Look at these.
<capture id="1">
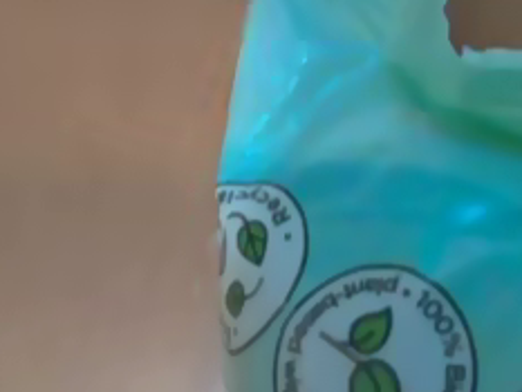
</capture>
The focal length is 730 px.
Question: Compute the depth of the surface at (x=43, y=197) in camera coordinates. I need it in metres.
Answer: 0.366 m

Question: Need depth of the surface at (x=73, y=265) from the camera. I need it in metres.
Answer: 0.358 m

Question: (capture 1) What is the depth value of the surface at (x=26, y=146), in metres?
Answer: 0.372 m

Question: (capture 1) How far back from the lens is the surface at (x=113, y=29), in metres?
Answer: 0.378 m

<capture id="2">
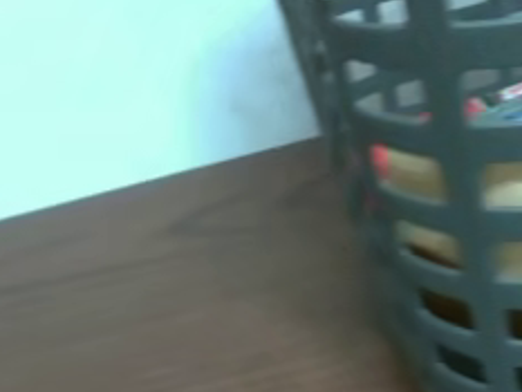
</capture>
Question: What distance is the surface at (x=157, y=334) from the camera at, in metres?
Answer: 0.432 m

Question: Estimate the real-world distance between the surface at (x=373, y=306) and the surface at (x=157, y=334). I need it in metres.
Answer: 0.127 m

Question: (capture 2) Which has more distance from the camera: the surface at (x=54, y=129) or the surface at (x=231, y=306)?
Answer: The surface at (x=54, y=129)

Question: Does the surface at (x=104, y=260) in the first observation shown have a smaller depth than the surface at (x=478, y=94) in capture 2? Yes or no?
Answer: No

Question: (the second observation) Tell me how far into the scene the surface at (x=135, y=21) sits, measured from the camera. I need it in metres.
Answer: 0.577 m

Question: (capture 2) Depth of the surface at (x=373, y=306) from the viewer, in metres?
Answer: 0.403 m

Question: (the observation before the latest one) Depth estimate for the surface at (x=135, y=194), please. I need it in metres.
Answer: 0.361 m

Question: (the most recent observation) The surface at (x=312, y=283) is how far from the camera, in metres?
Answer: 0.439 m

